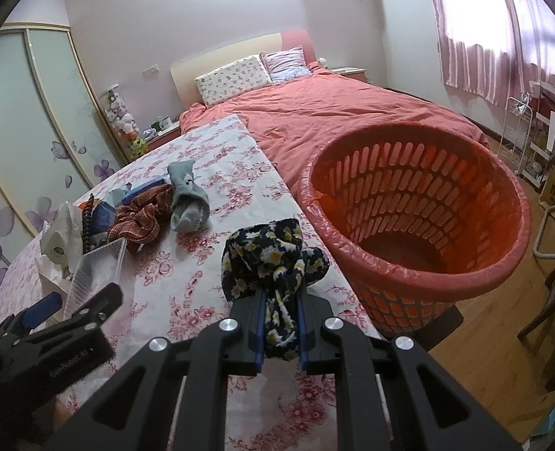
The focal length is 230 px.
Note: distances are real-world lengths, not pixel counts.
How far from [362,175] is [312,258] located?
0.891 ft

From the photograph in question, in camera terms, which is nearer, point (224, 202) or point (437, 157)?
point (224, 202)

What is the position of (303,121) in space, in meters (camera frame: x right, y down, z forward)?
(0.124, -0.505, 1.032)

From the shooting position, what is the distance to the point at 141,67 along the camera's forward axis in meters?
1.605

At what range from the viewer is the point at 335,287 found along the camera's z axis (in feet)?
0.450

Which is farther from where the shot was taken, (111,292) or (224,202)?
(224,202)

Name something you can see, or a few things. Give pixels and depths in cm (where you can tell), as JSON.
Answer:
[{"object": "sheet", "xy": [223, 168], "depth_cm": 29.0}, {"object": "sock", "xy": [188, 204], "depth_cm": 20.3}, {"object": "floor", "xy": [507, 373]}, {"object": "orange basket", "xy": [413, 280], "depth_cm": 13.3}, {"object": "floral cloth", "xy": [275, 258], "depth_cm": 10.2}]

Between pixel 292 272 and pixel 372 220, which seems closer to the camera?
pixel 292 272

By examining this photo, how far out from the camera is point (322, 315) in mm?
83

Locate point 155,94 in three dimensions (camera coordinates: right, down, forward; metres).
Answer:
(-1.262, -1.351, 1.848)

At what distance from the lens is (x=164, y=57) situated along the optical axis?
1.636 metres

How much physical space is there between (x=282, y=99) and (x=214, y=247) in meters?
1.586

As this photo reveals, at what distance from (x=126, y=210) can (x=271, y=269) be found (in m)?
0.218

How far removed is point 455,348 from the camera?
53.3cm

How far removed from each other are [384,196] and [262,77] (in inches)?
80.33

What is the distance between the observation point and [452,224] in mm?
303

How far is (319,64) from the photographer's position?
1997 millimetres

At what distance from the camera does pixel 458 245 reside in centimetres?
29.4
